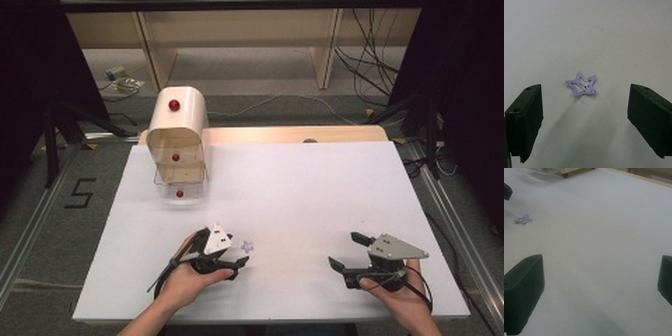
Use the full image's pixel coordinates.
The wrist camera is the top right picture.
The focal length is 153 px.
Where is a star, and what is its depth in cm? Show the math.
Position in the image: (582, 85)
Edge pixels: (568, 85), (594, 82)
Size in the image = sqrt((594 - 568)^2 + (85 - 82)^2) = 26 px
Physical size: about 2.5 cm
Depth = focal length * physical size / size in the image = 153 * 2.5 / 26 = 14.7 cm
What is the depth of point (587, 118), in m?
0.128
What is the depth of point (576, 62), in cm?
16.2
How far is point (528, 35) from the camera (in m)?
0.191
